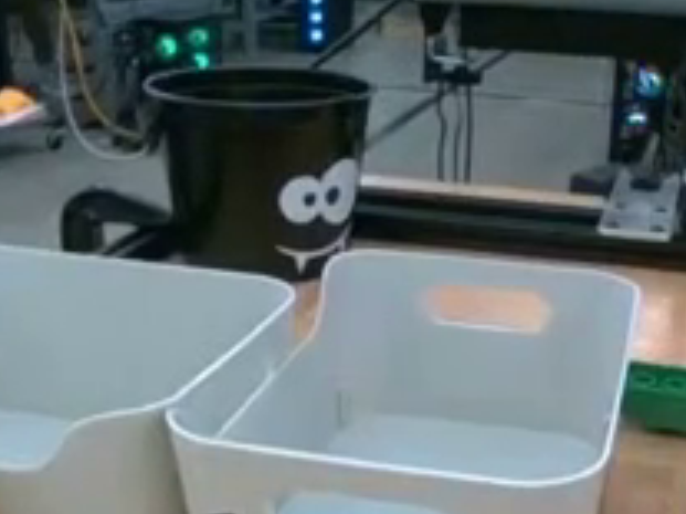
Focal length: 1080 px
1. Tell me how far into the scene point x=48, y=270 sits, measured from the camera.
[A] 49.7 cm
[B] 82.7 cm
A
2. Tell me how far into the scene point x=515, y=144 sits, measured from the camera.
[A] 752.2 cm
[B] 1550.2 cm
[C] 365.0 cm
C
3. Tell me how far into the scene point x=369, y=243 sits, measured from the camera.
[A] 131.2 cm
[B] 26.2 cm
[C] 76.7 cm
[D] 44.8 cm
C
